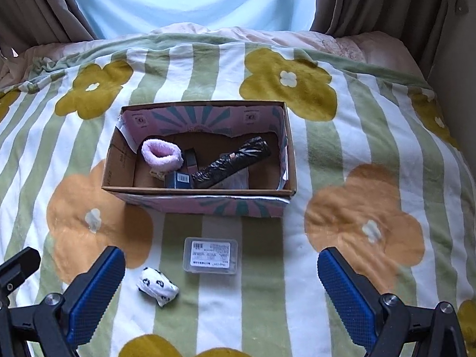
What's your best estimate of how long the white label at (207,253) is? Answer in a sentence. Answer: That's around 2.4 inches.
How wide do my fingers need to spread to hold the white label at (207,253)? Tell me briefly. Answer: Close to 1.6 inches.
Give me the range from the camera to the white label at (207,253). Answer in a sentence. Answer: It's roughly 14.2 inches from the lens.
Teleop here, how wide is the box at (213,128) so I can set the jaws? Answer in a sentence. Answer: My estimate is 8.0 inches.
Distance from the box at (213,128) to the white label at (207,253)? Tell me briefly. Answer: 9.5 inches or so.
